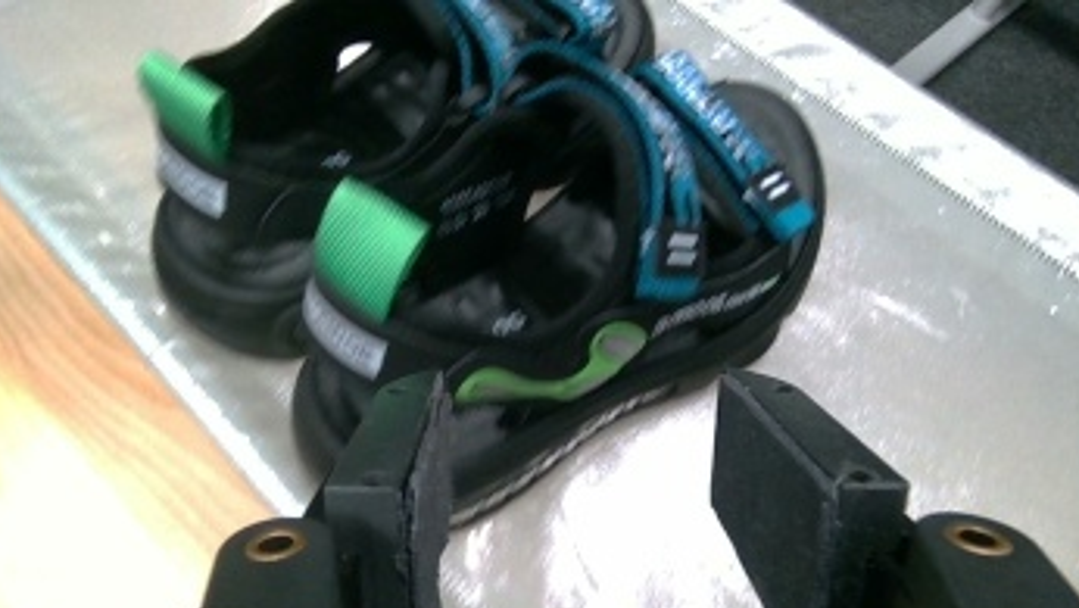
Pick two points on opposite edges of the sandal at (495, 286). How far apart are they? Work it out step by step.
Real size ~ 18.6 cm
Edges: (294, 402), (797, 114)
Size in the image = sqrt((797 - 294)**2 + (402 - 114)**2) = 580 px
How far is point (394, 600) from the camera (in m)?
0.075
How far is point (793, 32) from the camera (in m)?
0.262
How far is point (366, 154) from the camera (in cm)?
21.8
